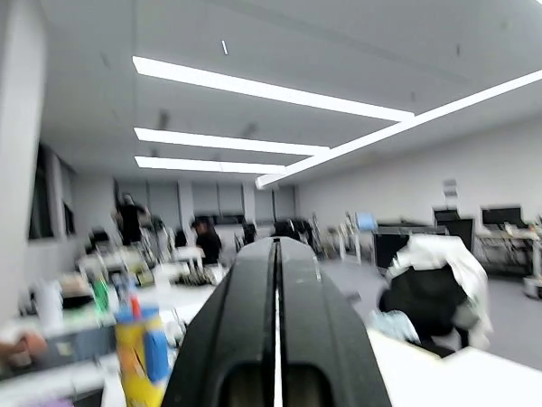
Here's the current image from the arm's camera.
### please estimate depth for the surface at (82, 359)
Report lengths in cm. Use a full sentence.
The surface at (82, 359) sits 72.0 cm from the camera.

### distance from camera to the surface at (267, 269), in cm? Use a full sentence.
The estimated depth of the surface at (267, 269) from the camera is 7.6 cm.

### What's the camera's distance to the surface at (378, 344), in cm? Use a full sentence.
Along the camera's viewing axis, the surface at (378, 344) is 74.4 cm out.

